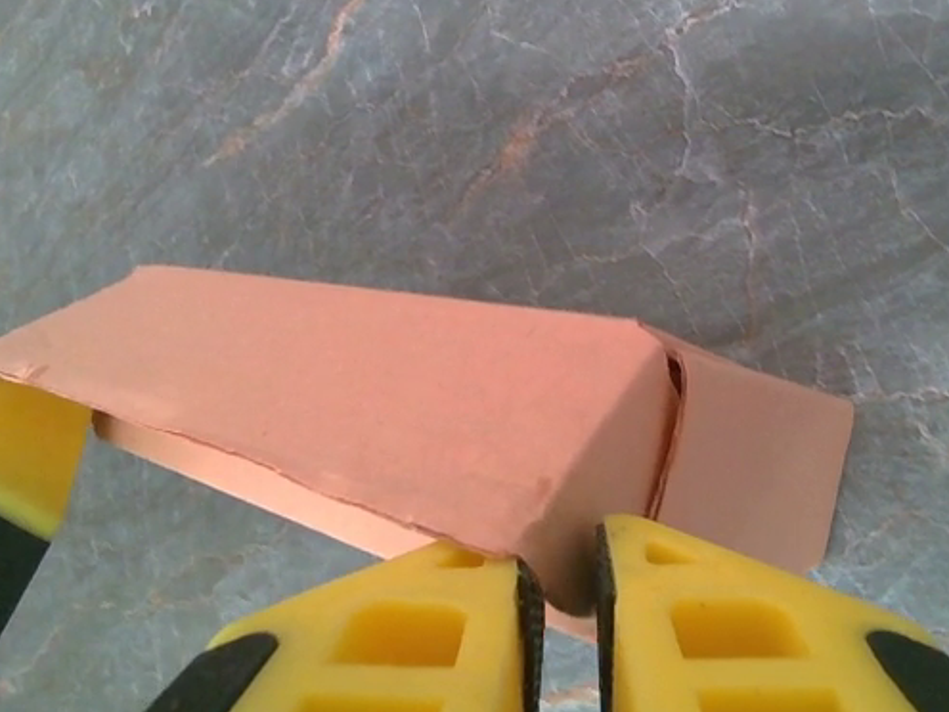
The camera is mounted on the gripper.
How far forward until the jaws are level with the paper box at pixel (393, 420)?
That'd be 1.6cm.

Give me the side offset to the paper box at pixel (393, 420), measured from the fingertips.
It comes to 2.5cm left.

